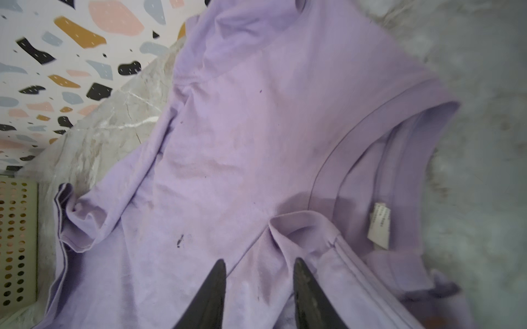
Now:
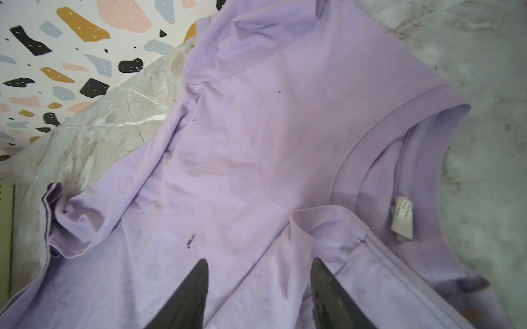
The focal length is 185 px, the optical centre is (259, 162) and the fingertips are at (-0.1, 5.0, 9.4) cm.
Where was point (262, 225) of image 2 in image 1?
[243, 228]
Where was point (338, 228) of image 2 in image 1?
[312, 232]
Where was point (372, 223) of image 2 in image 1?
[347, 229]
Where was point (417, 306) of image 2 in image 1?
[381, 318]
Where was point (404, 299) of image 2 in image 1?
[368, 308]
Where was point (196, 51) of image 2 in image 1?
[184, 51]
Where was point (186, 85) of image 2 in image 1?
[175, 87]
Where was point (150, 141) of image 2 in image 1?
[145, 143]
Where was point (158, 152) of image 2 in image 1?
[151, 154]
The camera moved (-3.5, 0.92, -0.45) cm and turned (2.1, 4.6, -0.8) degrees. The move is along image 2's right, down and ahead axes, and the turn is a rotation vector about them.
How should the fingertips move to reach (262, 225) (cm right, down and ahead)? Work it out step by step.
In image 1: (243, 228)
Lens distortion: small
With the camera's turn undone = (243, 228) rotated by (-2.1, -4.6, 0.8) degrees = (227, 236)
Disparity in x = 227 - 262 = -35 px
Pixels from centre = 227 - 259 = -32 px
Depth = (focal length · move right - pixels from centre · move ahead) / disparity = (185 · (-3.5) - (-32) · (-0.45)) / (-35) = (-647.5 - 14.4) / (-35) = -661.9 / (-35) = 18.9 cm
Right of the camera ≈ 0.4 cm
Down from the camera ≈ 6.0 cm
Offset = (right, down, depth) - fingertips = (0.4, 6.0, 18.9) - (-0.1, 5.0, 9.4) = (0.5, 1.0, 9.5) cm
Would closing now pinch that exact spot? no
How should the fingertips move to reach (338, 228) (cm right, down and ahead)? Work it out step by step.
In image 1: (312, 232)
Lens distortion: small
With the camera's turn undone = (312, 232) rotated by (-2.1, -4.6, 0.8) degrees = (296, 239)
Disparity in x = 296 - 338 = -42 px
Pixels from centre = 296 - 259 = 37 px
Depth = (focal length · move right - pixels from centre · move ahead) / disparity = (185 · (-3.5) - 37 · (-0.45)) / (-42) = (-647.5 - (-16.65)) / (-42) = -630.85 / (-42) = 15.0 cm
Right of the camera ≈ 6.4 cm
Down from the camera ≈ 5.0 cm
Offset = (right, down, depth) - fingertips = (6.4, 5.0, 15.0) - (-0.1, 5.0, 9.4) = (6.5, 0.0, 5.6) cm
Would closing now pinch that exact spot? no
